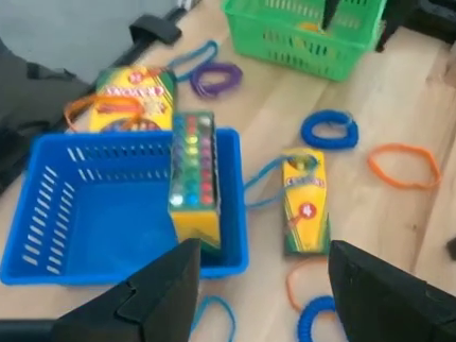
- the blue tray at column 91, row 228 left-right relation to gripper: left
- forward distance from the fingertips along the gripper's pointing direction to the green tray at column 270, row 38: 28.9 centimetres
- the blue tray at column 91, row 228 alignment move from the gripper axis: 13.2 centimetres left, 7.1 centimetres down
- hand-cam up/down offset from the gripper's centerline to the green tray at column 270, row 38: 8.0 centimetres up
